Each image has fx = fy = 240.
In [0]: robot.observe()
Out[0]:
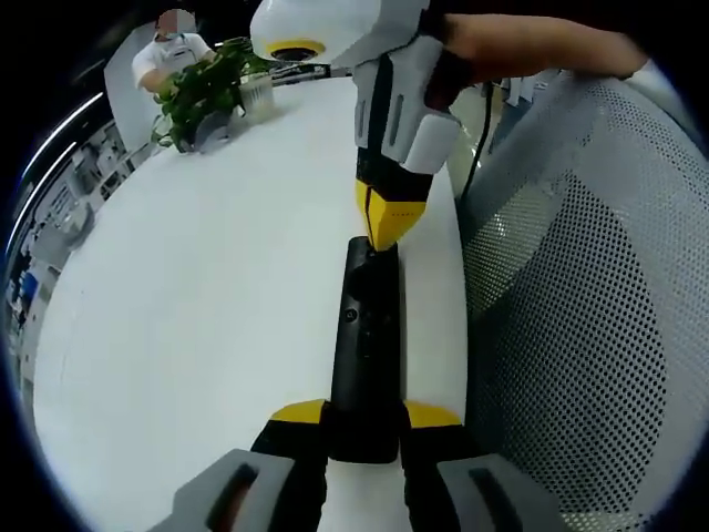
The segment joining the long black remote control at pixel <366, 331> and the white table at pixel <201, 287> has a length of 151 mm.
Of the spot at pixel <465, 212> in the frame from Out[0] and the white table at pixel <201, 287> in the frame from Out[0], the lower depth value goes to the white table at pixel <201, 287> in the frame from Out[0].
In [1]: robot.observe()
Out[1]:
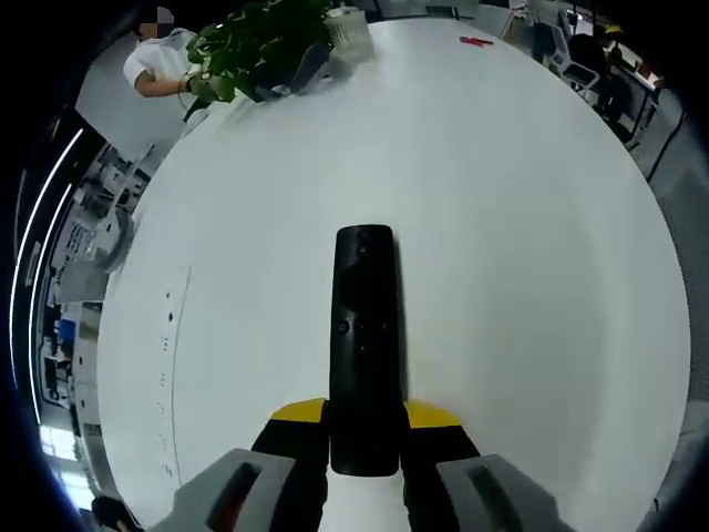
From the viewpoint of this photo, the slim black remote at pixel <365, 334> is 115 mm away.
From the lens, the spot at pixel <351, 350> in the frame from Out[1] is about 113 mm away.
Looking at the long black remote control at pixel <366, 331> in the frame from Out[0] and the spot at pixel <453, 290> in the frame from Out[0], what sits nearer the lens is the long black remote control at pixel <366, 331> in the frame from Out[0].
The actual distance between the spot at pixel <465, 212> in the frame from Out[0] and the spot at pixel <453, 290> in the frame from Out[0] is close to 94 mm.
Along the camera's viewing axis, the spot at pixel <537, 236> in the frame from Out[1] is 128 mm out.
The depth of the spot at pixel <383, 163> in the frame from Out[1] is 176 mm.
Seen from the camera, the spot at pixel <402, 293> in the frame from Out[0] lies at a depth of 161 mm.
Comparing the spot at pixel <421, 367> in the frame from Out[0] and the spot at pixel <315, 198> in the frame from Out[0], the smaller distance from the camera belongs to the spot at pixel <421, 367> in the frame from Out[0].
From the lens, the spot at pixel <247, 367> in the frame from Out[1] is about 158 mm away.
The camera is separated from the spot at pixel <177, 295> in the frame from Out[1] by 205 mm.
